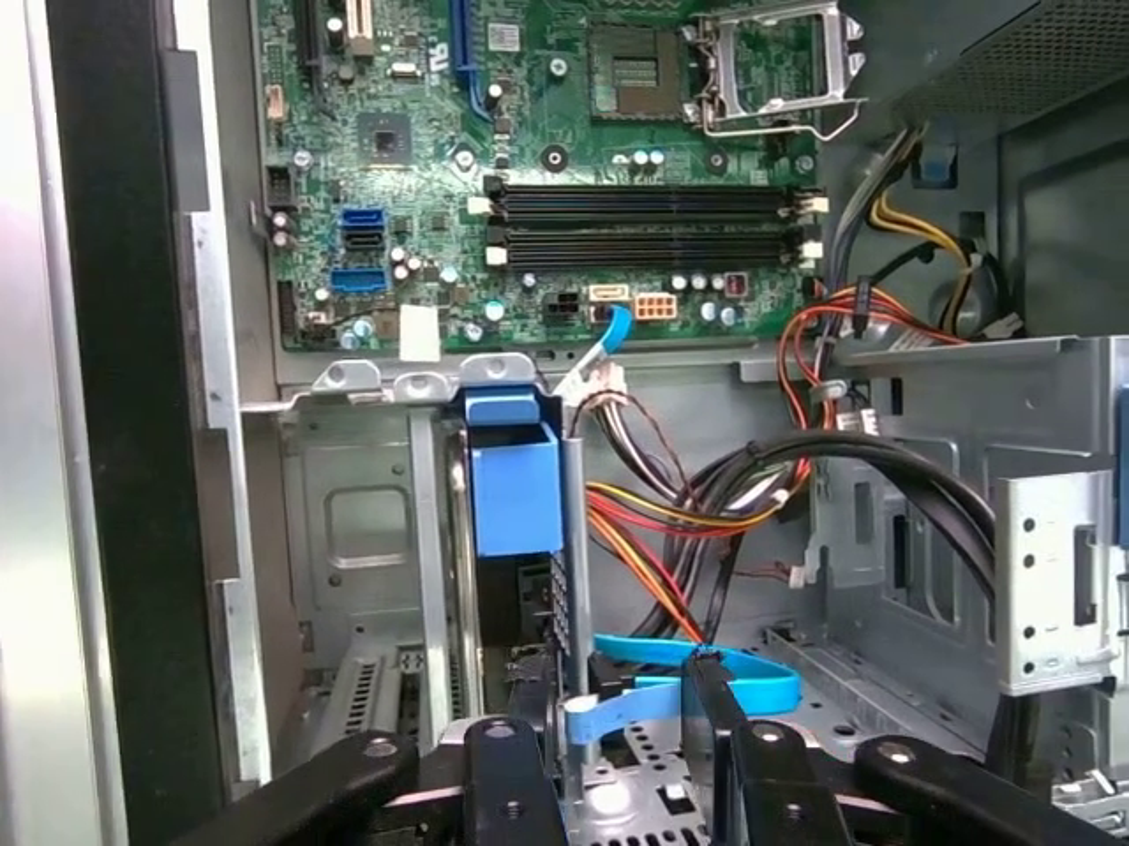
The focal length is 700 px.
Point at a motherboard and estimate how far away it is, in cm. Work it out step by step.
Position in the image: (491, 166)
Endpoints: (265, 178), (814, 178)
Apparent size = 814 − 265 = 549 px
Real size ≈ 24.3 cm
Distance from the camera = focal length × real size / apparent size = 700 × 24.3 / 549 = 31.0 cm
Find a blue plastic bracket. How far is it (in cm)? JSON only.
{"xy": [766, 686], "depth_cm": 16.2}
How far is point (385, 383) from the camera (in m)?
0.16
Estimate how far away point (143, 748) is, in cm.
14.0
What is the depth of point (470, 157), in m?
0.30
